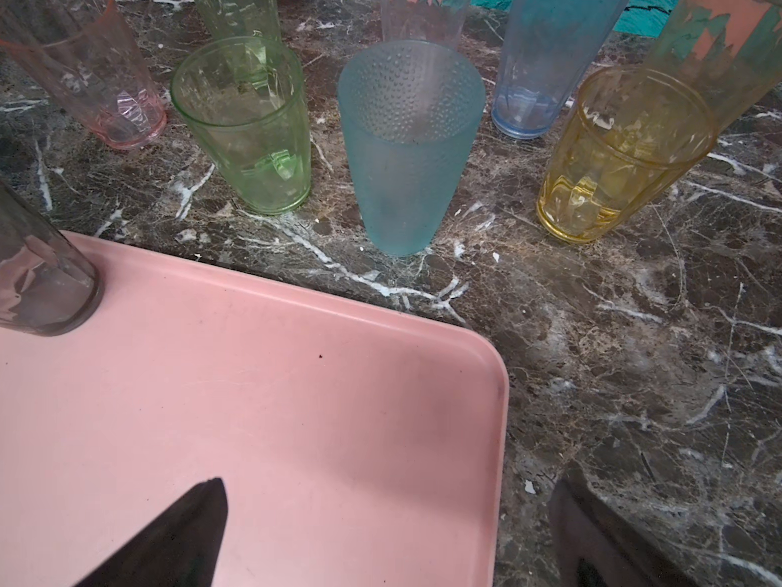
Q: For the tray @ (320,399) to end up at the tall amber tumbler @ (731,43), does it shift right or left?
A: Right
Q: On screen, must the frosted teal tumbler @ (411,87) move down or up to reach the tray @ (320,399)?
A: Down
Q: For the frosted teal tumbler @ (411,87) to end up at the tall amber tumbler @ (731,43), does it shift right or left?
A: Right
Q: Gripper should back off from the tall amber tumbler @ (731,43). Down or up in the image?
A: Down
